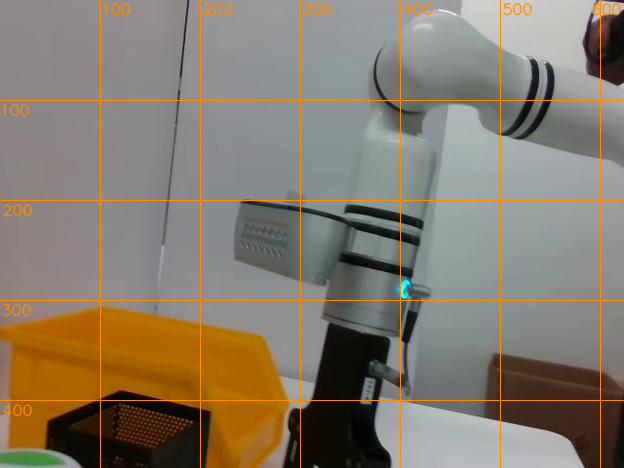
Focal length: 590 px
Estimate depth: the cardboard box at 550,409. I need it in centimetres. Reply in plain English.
Roughly 228 cm.
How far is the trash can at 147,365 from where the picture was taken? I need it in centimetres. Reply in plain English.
Estimated at 45 cm.
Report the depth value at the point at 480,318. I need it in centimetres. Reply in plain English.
Close to 268 cm.
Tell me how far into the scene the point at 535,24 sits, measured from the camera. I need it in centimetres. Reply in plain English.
That's 253 cm.
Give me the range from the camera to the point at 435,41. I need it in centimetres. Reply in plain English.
Maybe 40 cm.
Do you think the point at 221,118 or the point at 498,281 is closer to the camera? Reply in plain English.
The point at 221,118 is closer.
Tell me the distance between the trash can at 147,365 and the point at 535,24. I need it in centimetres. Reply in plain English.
Estimated: 255 cm.
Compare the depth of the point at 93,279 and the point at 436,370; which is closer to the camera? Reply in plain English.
The point at 93,279 is nearer.
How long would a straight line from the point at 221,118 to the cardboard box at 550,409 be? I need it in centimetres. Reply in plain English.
I'd say 194 cm.
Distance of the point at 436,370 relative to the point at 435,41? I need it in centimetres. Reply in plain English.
Estimated: 249 cm.
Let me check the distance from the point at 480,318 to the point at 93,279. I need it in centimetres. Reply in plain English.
222 cm or so.
